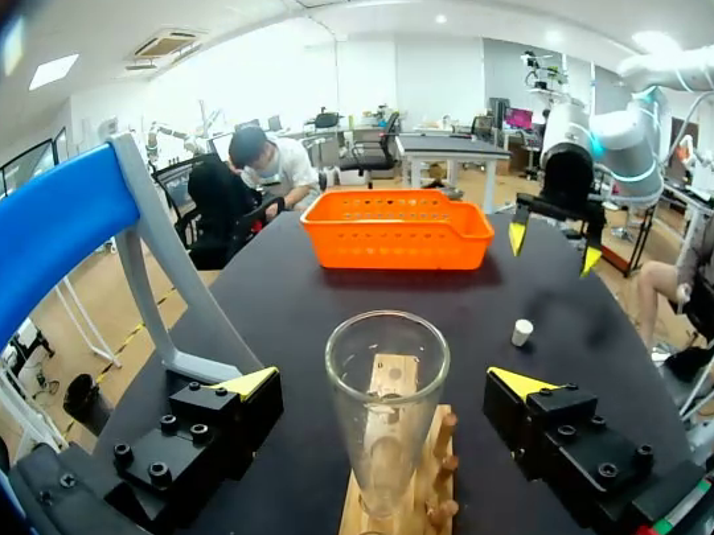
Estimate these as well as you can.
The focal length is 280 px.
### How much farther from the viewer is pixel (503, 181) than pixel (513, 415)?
12 ft

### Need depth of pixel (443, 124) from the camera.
10 ft

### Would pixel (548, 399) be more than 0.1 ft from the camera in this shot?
yep

